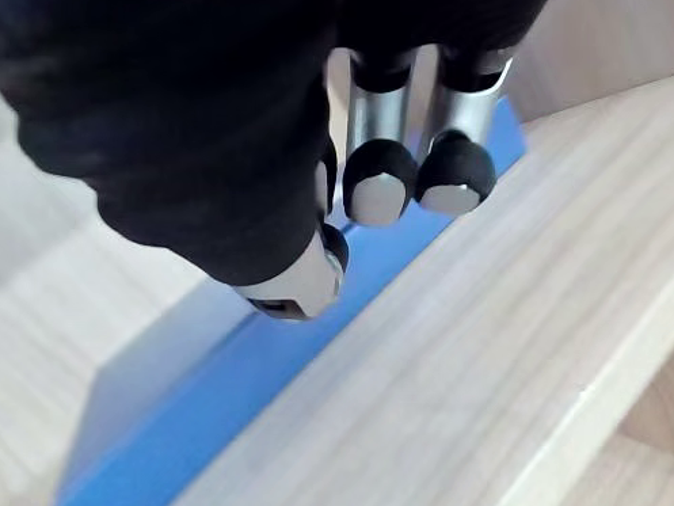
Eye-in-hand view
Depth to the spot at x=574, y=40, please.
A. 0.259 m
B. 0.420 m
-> A. 0.259 m
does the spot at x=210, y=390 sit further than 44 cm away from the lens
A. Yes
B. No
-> B. No
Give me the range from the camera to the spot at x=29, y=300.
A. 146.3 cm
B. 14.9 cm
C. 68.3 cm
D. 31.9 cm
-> D. 31.9 cm
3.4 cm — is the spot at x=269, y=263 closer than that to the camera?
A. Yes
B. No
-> B. No
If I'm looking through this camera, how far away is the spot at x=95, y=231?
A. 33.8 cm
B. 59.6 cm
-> A. 33.8 cm
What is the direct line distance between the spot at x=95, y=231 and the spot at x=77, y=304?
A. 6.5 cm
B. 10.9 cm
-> A. 6.5 cm
